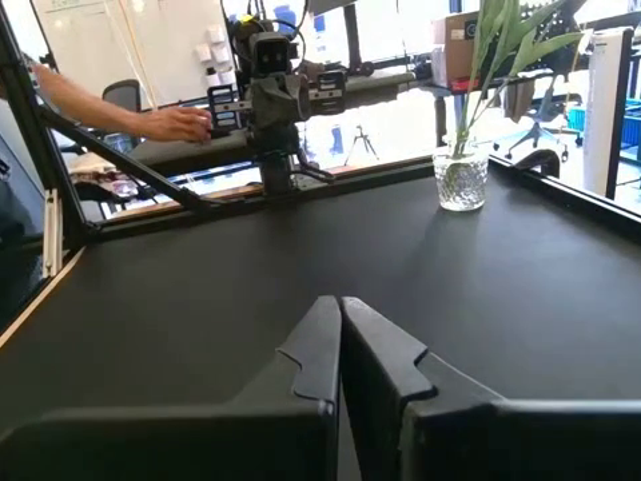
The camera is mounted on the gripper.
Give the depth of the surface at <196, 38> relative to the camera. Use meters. 2.934
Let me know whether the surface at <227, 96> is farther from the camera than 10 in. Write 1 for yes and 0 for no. 1
